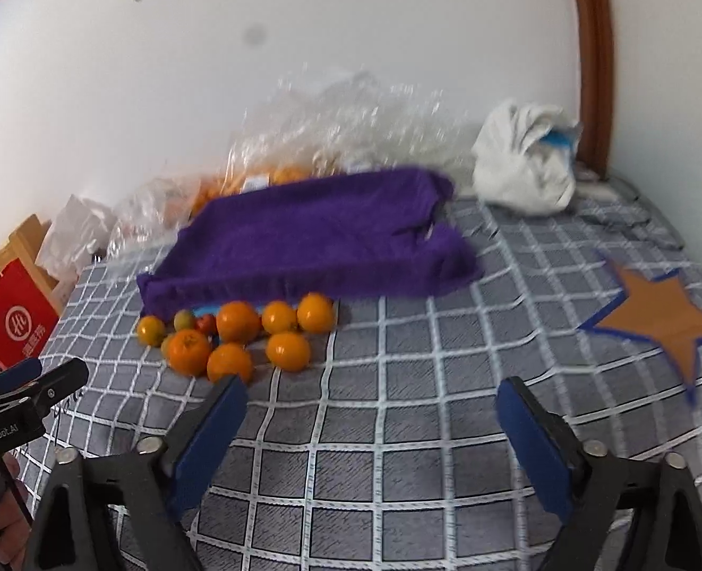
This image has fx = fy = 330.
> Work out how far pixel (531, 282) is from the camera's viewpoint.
27.9 cm.
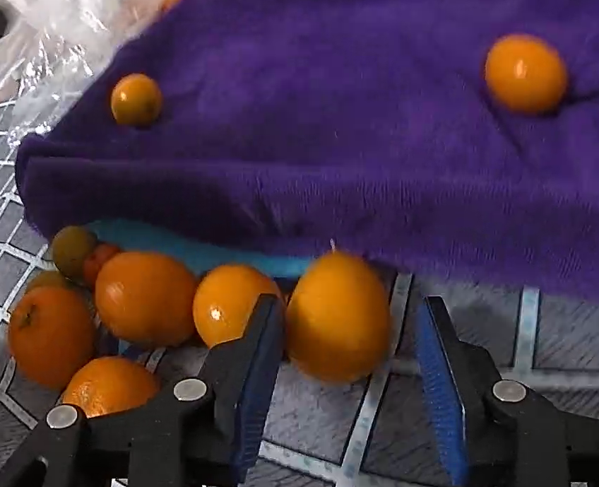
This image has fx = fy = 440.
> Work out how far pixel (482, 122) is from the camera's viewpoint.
16.3 cm.
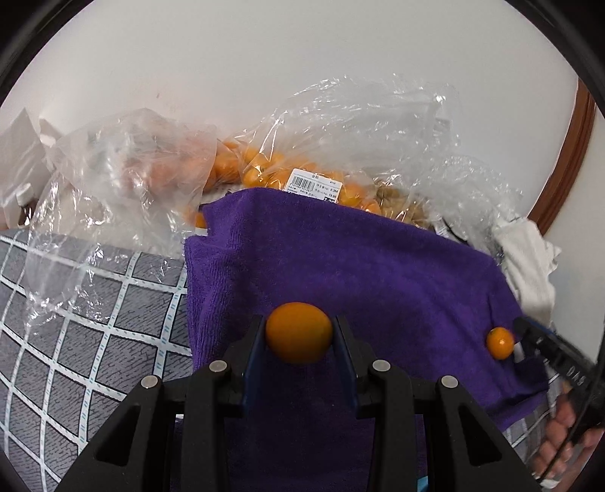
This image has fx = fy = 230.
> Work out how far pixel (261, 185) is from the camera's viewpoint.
24.1 cm.
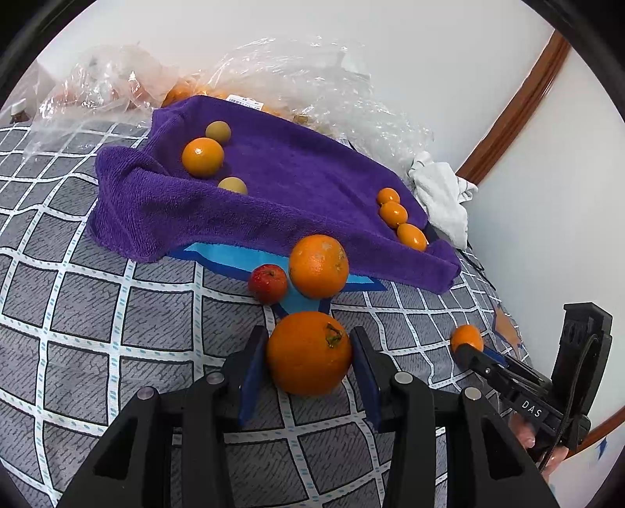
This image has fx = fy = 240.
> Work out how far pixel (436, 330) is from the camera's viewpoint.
20.1 cm.
